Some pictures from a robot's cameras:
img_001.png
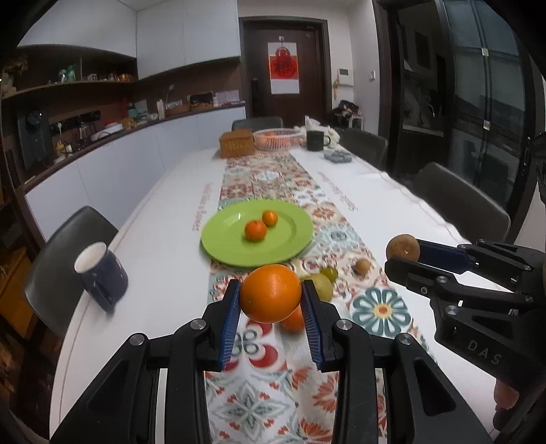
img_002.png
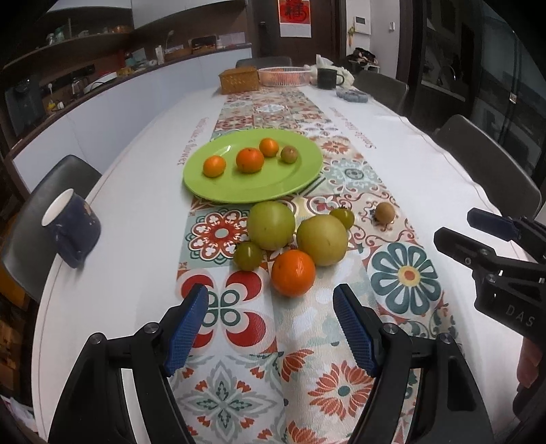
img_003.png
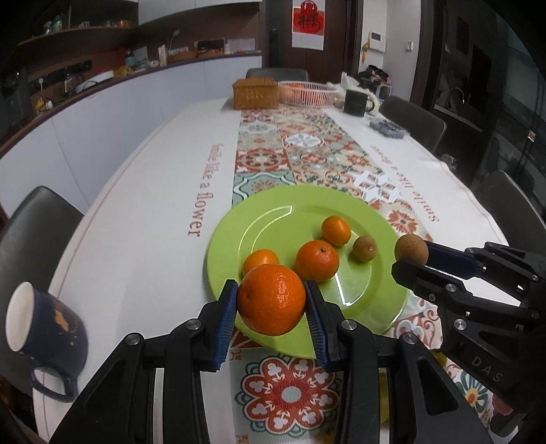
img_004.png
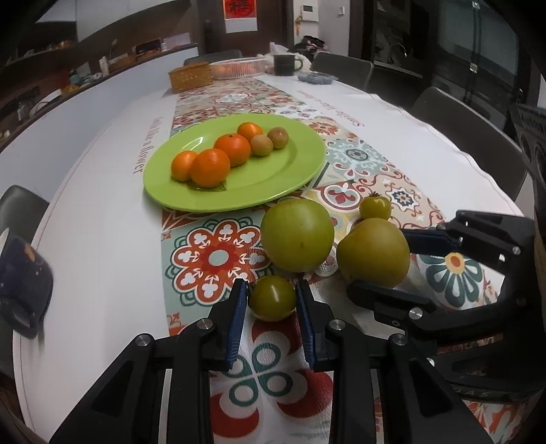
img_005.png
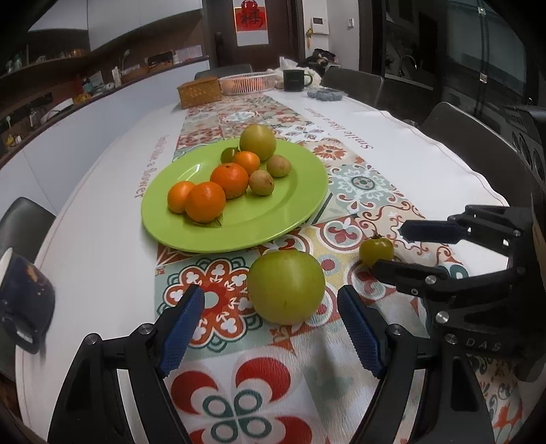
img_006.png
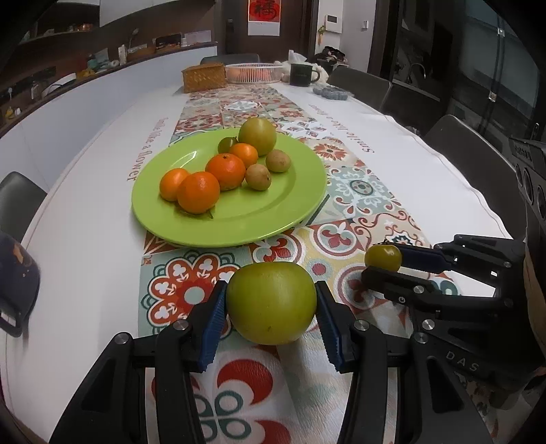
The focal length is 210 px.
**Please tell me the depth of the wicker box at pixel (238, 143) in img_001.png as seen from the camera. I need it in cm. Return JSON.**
{"estimate_cm": 89.2}

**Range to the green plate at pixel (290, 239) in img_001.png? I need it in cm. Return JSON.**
{"estimate_cm": 38.9}

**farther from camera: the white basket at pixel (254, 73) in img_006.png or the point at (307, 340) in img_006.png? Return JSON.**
{"estimate": "white basket at pixel (254, 73) in img_006.png"}

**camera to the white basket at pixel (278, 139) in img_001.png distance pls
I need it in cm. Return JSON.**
{"estimate_cm": 93.0}

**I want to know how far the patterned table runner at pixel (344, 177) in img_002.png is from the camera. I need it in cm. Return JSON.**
{"estimate_cm": 29.7}

